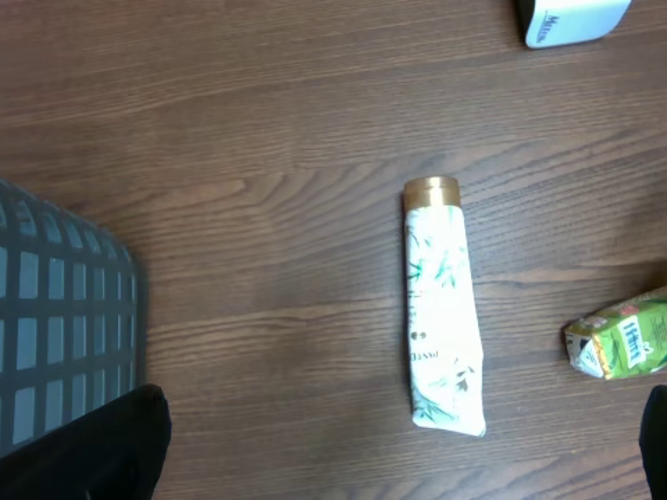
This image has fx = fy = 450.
How wide is the white plastic tube at (442, 318) where the fingers would close on it in m?
Answer:
0.053 m, roughly.
Say the depth of the white plastic tube at (442, 318). (Unit: m)
Answer:
0.356 m, roughly.
What is the real-world size of the white plastic tube at (442, 318) at its longest in m?
Answer:
Approximately 0.202 m.
